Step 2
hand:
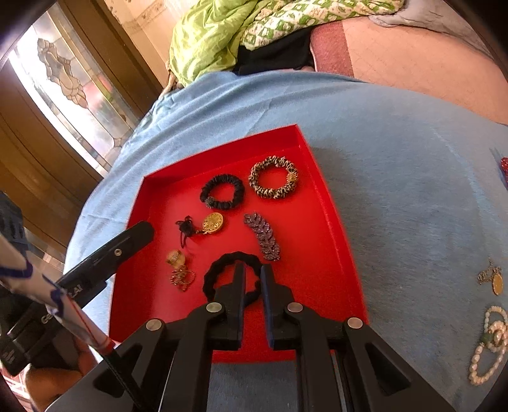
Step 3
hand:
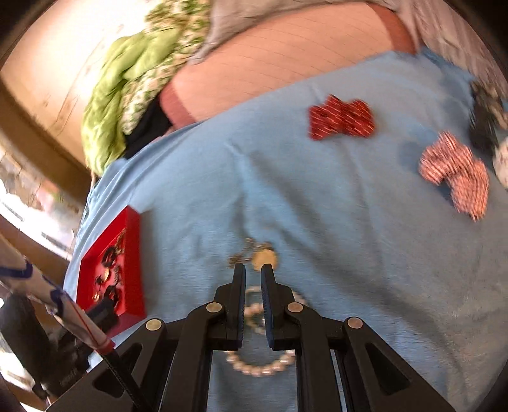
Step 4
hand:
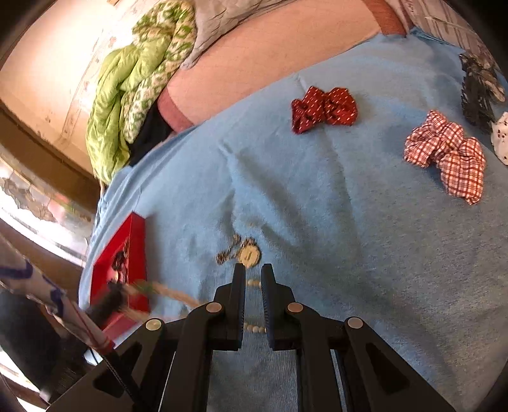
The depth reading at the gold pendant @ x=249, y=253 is 8 inches.
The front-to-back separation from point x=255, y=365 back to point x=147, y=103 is 14 inches.
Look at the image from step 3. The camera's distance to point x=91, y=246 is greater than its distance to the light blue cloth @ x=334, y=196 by 7 inches.
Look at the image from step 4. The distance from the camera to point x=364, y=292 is 5 inches.
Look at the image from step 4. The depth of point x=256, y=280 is 7 inches.
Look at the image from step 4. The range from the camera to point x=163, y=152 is 21 inches.
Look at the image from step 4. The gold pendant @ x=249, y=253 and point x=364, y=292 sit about 4 inches from each other.
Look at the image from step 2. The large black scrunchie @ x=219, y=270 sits 7 inches from the camera.
